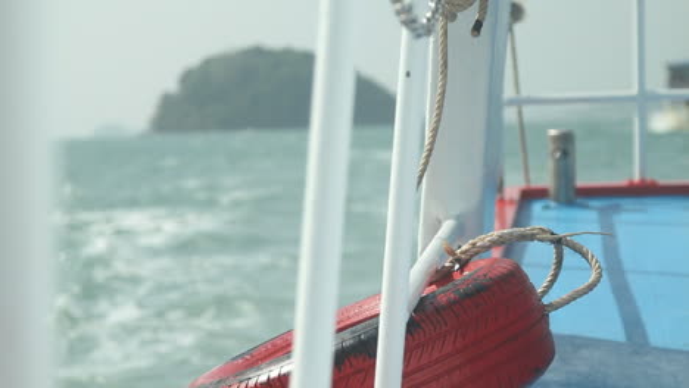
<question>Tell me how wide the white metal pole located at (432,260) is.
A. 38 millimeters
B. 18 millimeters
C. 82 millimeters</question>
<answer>A</answer>
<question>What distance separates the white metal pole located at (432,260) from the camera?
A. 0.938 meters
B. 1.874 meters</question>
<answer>B</answer>
